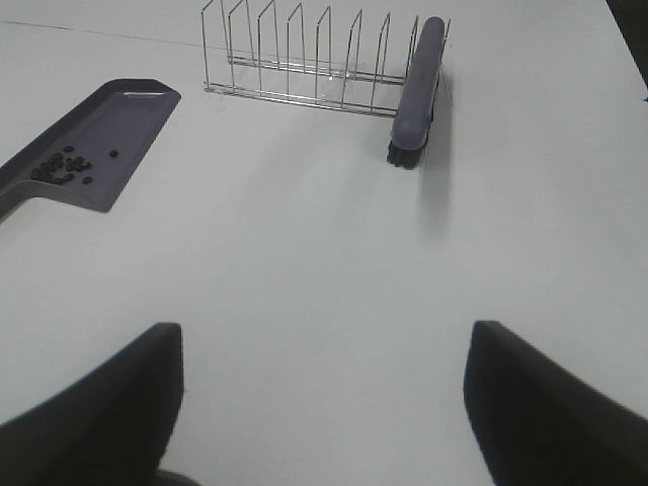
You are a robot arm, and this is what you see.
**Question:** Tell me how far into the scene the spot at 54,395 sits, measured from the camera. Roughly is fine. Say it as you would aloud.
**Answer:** three hundred sixty-eight millimetres

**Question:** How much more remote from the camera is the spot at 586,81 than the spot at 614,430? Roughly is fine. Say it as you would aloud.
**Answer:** six hundred forty-three millimetres

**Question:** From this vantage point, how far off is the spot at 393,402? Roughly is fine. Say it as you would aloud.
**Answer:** three hundred seventy-six millimetres

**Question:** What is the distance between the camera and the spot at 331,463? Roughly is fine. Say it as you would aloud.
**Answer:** three hundred forty-four millimetres

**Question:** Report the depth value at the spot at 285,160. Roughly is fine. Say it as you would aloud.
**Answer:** five hundred seventy-one millimetres

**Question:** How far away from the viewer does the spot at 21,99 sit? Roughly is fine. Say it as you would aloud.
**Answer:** six hundred thirty millimetres

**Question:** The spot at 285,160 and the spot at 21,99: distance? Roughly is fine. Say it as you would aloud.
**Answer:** three hundred forty-three millimetres

